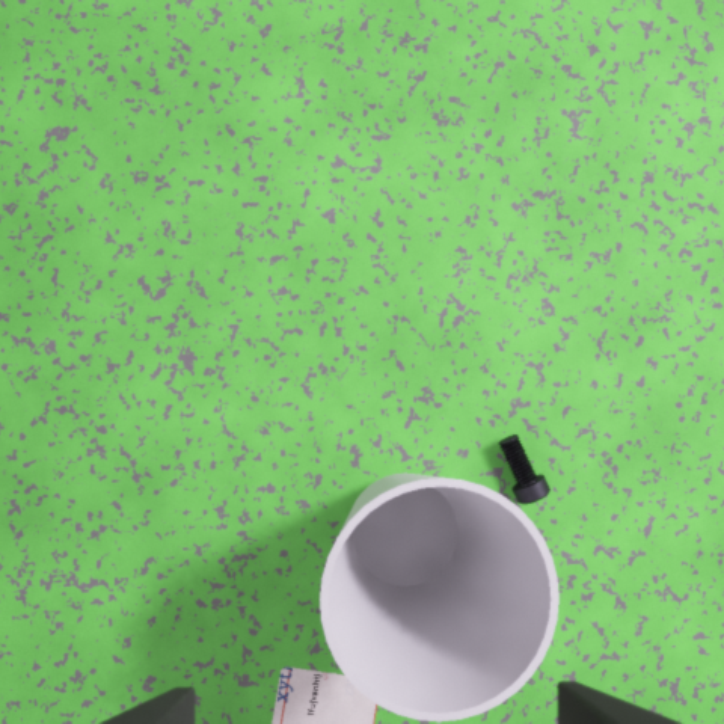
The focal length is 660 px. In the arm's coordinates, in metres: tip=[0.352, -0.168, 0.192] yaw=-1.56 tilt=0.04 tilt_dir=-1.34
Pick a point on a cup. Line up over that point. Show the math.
Cup: pixel (438, 598)
Going straight down, the gripper lands at: (349, 529)
Gap right in the picture ≈ 0.046 m
Gap up in the picture ≈ -0.040 m
Picture right, in the arm's axes = (cos(yaw), sin(yaw)) = (cos(-1.56), sin(-1.56)) = (0.011, -1.000)
Picture up, in the arm's axes = (-sin(yaw), cos(yaw)) = (1.000, 0.011)
Move = gap right · picture right + gap up · picture up = 0.046 · (0.011, -1.000) + (-0.040) · (1.000, 0.011) = (-0.039, -0.046) m
Target = tip + move = (0.352, -0.168) + (-0.039, -0.046) = (0.313, -0.214) m
Length of the move = √((-0.039)² + (-0.046)²) = 0.060 m
Lined up before the move (within 0.02 m)? 0.060 ≥ 0.02, so no
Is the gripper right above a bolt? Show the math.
Bolt: pixel (524, 472)
Going straight down, the gripper lands at: (349, 529)
Gap right in the picture ≈ 0.094 m
Gap up in the picture ≈ 0.019 m
Picture right, in the arm's axes = (cos(yaw), sin(yaw)) = (cos(-1.56), sin(-1.56)) = (0.011, -1.000)
Picture up, in the arm's axes = (-sin(yaw), cos(yaw)) = (1.000, 0.011)
Move = gap right · picture right + gap up · picture up = 0.094 · (0.011, -1.000) + 0.019 · (1.000, 0.011) = (0.020, -0.094) m
Target = tip + move = (0.352, -0.168) + (0.020, -0.094) = (0.372, -0.262) m
Length of the move = √(0.020² + (-0.094)²) = 0.096 m
Lined up (within 0.02 m)? 0.096 ≥ 0.02, so no
